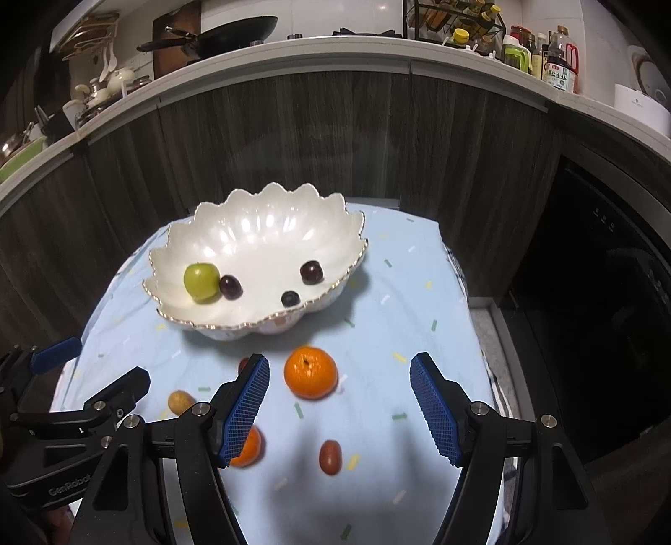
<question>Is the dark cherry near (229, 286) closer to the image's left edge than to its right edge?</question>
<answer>Yes.</answer>
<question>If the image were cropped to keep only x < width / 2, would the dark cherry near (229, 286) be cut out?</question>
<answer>No.</answer>
